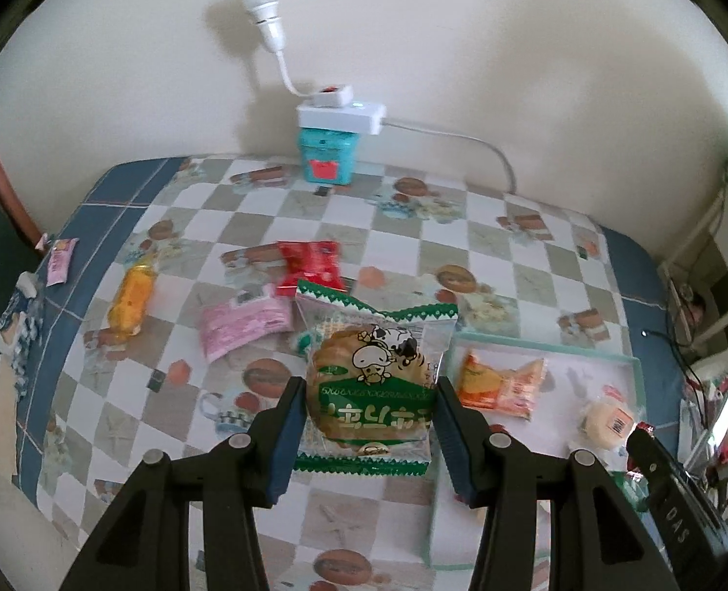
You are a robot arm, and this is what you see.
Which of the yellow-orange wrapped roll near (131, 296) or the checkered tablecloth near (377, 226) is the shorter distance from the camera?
yellow-orange wrapped roll

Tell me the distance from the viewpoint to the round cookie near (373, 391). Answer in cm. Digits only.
10.3

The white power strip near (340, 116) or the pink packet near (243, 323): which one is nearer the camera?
pink packet

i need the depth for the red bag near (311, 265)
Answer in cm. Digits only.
29.7

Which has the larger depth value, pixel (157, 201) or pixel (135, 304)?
pixel (157, 201)

